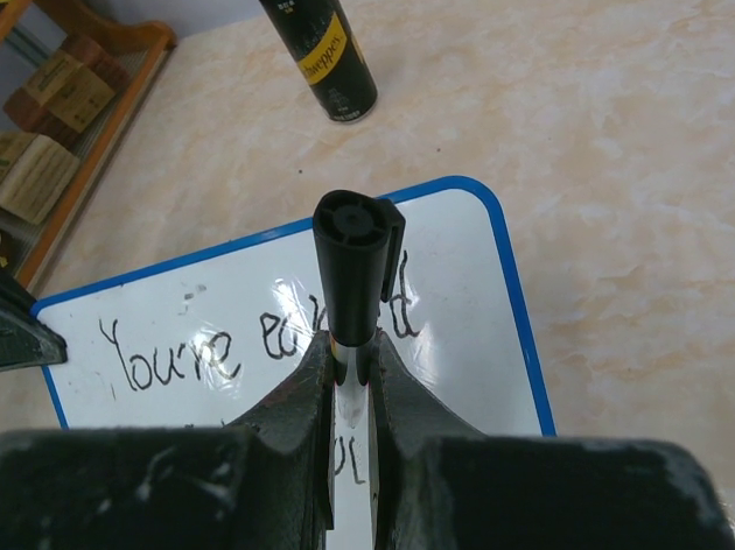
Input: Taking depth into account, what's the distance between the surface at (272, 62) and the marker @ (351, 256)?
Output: about 22.1 inches
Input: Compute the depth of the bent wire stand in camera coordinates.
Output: This photo doesn't show any bent wire stand.
